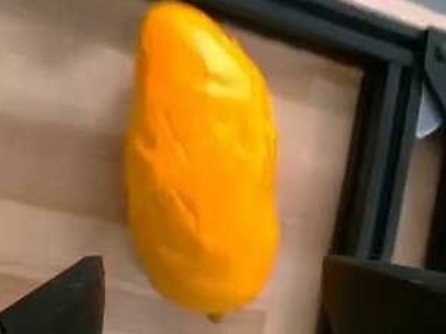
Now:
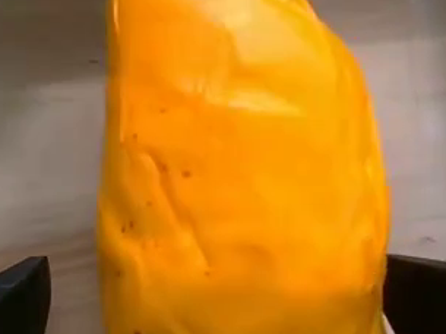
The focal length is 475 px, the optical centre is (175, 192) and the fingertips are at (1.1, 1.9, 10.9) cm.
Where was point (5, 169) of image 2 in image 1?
[58, 79]
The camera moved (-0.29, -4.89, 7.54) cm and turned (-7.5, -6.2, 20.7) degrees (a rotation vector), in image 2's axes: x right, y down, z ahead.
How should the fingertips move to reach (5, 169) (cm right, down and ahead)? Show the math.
Same point in image 1: (58, 79)
Lens distortion: small
With the camera's turn undone = (58, 79) rotated by (7.5, 6.2, -20.7) degrees = (64, 57)
Parallax in y = 57 - 169 = -112 px
Pixels from centre = 57 - 192 = -135 px
Depth = (focal length · move down - pixels from centre · move ahead) / parallax = (475 · (-4.89) - (-135) · 7.54) / (-112) = (-2322.75 - (-1017.9)) / (-112) = -1304.85 / (-112) = 11.7 cm
Right of the camera = (x - centre x) · depth / focal length = (5 - 175) · 11.7 / 475 = -4.2 cm
Down from the camera = (y - centre y) · depth / focal length = (169 - 192) · 11.7 / 475 = -0.6 cm
Offset = (right, down, depth) - fingertips = (-4.2, -0.6, 11.7) - (1.1, 1.9, 10.9) = (-5.3, -2.5, 0.8) cm
If I closed now, would that point be between the fingertips? no
